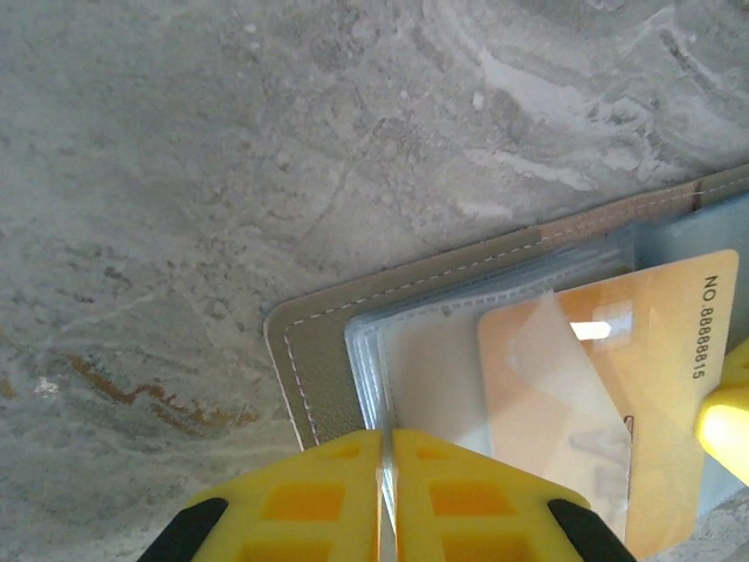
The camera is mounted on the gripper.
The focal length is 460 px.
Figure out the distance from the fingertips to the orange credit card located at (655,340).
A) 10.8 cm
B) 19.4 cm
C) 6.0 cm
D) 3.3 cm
C)
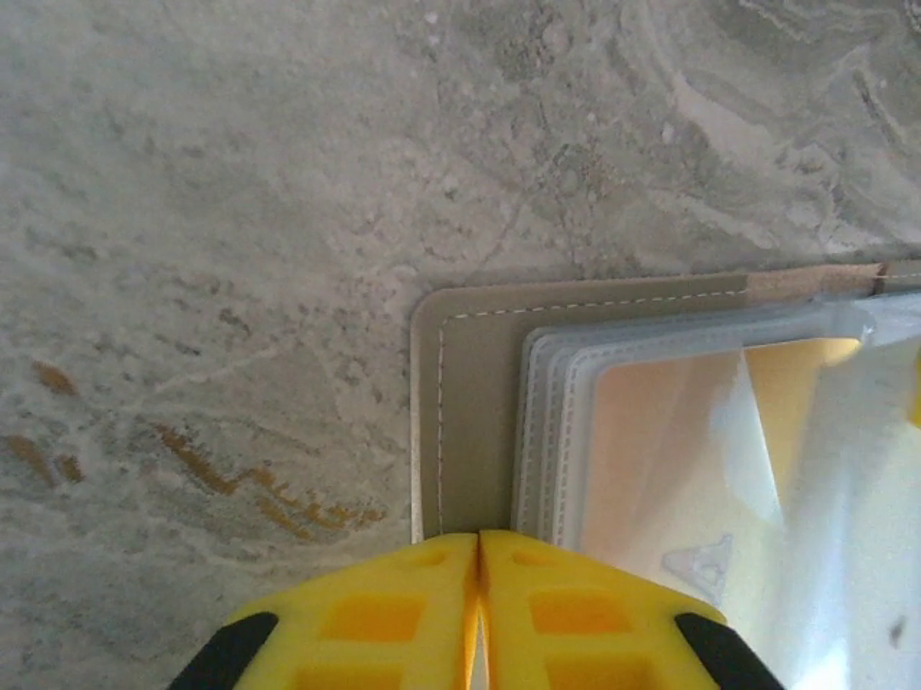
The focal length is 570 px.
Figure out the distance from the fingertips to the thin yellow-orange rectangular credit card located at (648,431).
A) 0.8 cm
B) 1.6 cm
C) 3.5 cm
C)
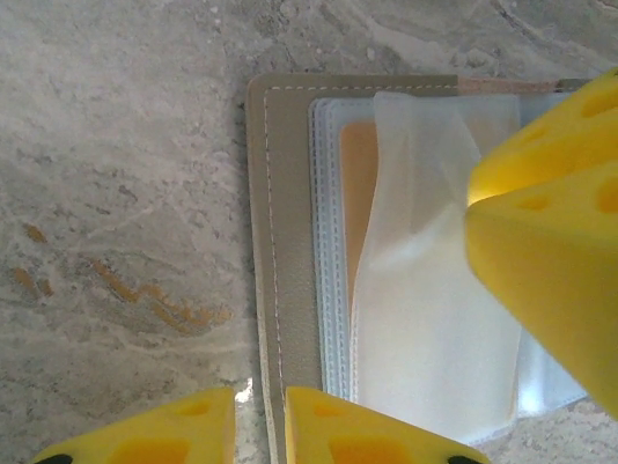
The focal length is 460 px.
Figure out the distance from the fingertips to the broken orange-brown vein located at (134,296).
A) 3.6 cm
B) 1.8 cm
A)
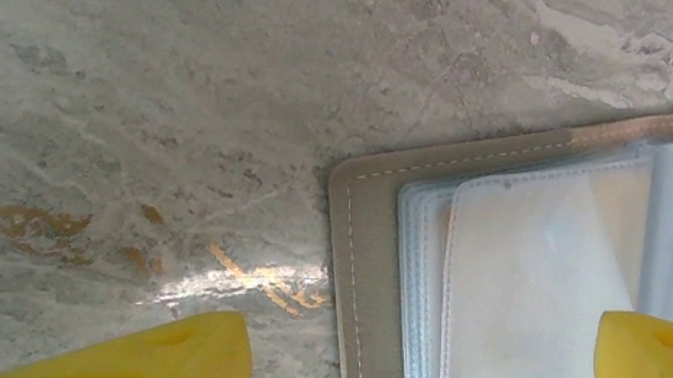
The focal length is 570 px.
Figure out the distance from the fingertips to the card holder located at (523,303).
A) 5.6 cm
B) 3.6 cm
A)
